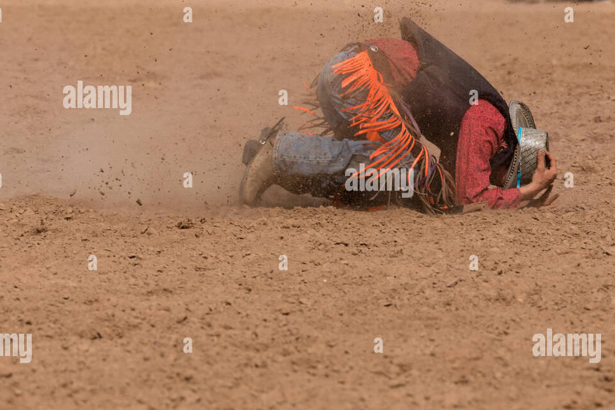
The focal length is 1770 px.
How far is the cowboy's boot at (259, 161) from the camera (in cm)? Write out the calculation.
Edge pixels: (264, 127), (252, 205)
Real span ≈ 35.1 cm
Span in pixels = √((264 - 252)² + (205 - 127)²) = 79 px
Distance from the camera = focal length · real span / span in pixels = 1770 · 35.1 / 79 = 786.4 cm
